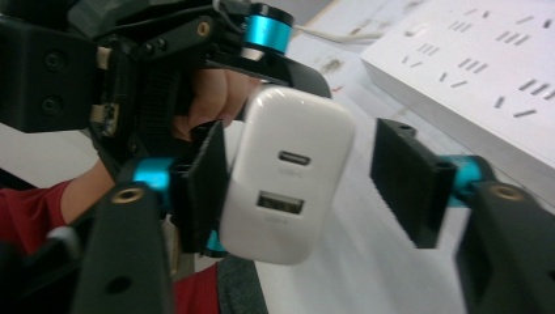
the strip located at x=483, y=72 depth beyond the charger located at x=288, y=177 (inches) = 3.5
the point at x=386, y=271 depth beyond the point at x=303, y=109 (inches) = 3.3
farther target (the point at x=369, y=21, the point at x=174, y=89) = point at x=369, y=21
